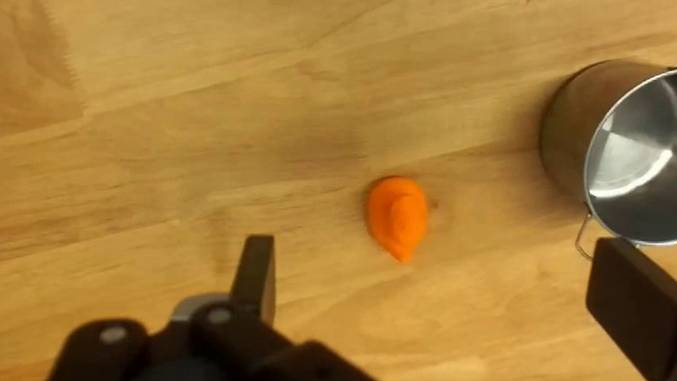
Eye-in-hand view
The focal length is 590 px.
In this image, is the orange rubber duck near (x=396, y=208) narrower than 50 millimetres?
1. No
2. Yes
2. Yes
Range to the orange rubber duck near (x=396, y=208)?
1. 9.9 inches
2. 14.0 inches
2. 14.0 inches
